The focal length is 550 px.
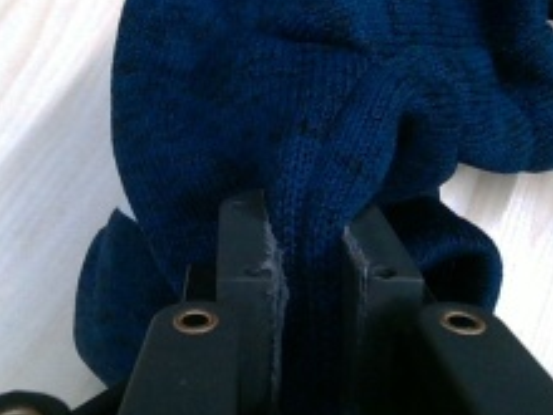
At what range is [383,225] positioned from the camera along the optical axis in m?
0.092

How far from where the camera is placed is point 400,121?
3.87 inches

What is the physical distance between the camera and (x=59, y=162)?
259 mm

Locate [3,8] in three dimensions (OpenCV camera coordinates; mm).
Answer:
(-146, -107, 283)

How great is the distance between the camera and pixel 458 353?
0.068 m

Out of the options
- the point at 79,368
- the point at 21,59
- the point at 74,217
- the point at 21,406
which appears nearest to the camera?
the point at 21,406

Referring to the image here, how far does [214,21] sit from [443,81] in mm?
57

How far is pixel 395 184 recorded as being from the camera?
0.123 m

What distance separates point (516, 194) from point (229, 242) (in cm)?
25.6

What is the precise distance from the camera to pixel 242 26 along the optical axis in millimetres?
120

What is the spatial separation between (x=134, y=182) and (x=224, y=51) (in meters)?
0.036

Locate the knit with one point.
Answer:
(340, 74)

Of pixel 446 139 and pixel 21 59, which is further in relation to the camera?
pixel 21 59

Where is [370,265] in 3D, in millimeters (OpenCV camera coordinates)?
(14, 8, 81)

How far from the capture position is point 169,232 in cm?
11.8

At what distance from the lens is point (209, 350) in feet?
0.217

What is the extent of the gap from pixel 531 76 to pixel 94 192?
19.4cm

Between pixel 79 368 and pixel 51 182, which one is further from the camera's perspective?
pixel 51 182
